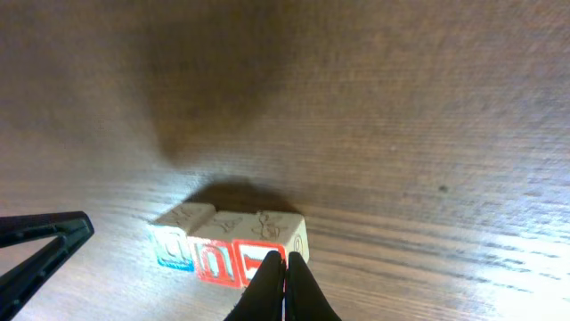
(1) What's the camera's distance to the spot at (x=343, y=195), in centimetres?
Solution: The camera is 15.0 cm from the spot at (x=343, y=195).
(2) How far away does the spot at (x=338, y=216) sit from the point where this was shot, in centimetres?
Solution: The depth is 15.5 cm.
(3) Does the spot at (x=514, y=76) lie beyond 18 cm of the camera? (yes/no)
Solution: No
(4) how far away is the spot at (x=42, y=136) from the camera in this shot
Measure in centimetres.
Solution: Looks like 23.8 cm.
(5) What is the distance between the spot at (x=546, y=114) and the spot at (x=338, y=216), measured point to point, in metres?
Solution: Best guess: 0.096 m.
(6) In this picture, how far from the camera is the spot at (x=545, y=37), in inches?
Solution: Roughly 4.0 in.
